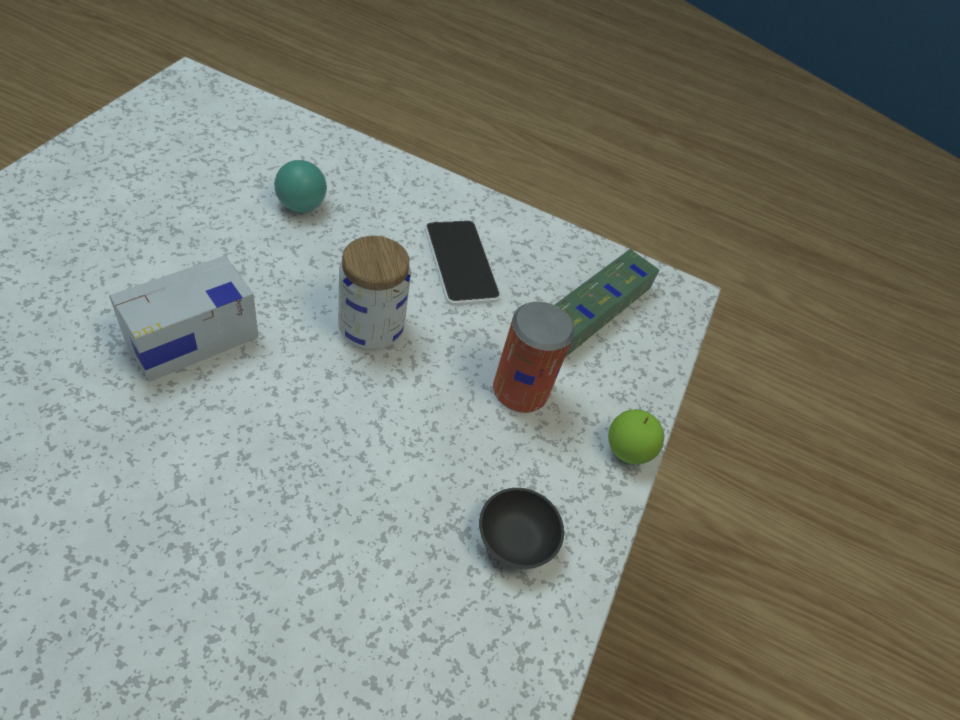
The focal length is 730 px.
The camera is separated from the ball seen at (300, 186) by 915 millimeters.
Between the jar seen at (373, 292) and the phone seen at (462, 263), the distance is 206 millimeters.
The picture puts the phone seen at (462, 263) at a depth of 943 millimeters.
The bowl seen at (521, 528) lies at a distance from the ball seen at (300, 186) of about 507 millimeters.
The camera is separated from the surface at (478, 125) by 2381 millimeters.
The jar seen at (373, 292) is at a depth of 766 millimeters.
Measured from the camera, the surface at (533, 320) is 746 millimeters away.
